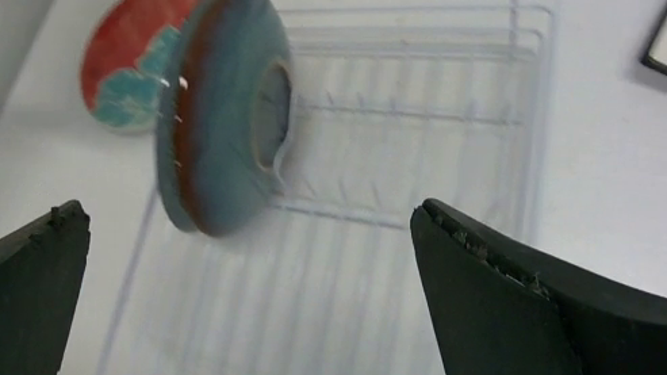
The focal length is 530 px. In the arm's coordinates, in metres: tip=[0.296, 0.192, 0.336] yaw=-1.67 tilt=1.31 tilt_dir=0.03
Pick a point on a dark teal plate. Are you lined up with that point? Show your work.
Dark teal plate: at (223, 125)
Spot straight below the gripper: (436, 319)
Gap right in the image: about -0.106 m
Gap up in the image: about 0.124 m
Image right, in the arm's axes = (cos(yaw), sin(yaw)) = (cos(-1.67), sin(-1.67)) = (-0.099, -0.995)
Image up, in the arm's axes = (-sin(yaw), cos(yaw)) = (0.995, -0.099)
Move = gap right * image right + gap up * image up = -0.106 * (-0.099, -0.995) + 0.124 * (0.995, -0.099) = (0.134, 0.093) m
New position = tip + move = (0.296, 0.192) + (0.134, 0.093) = (0.430, 0.285) m
Length of the move = sqrt(0.134^2 + 0.093^2) = 0.163 m
Lined up (within 0.02 m)? 0.163 >= 0.02, so no
